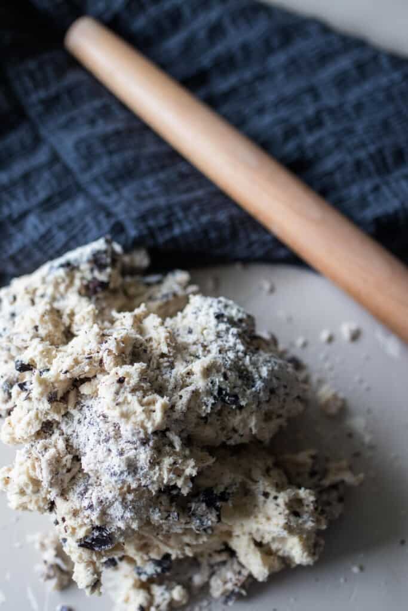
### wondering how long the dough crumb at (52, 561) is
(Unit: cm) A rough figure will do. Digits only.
3

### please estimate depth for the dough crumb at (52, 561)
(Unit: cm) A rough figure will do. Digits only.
49

